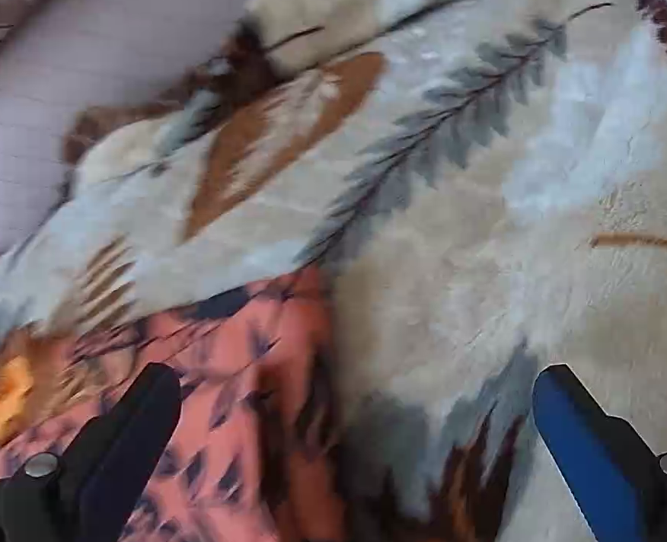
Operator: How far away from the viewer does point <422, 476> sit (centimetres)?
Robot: 14.2
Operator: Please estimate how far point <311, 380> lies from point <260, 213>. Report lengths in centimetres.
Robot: 11.6
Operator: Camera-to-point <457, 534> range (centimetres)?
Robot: 12.6
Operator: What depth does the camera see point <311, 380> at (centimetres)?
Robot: 17.1
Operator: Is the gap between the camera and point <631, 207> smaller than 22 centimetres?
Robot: yes
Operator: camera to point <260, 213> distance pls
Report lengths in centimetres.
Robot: 25.5
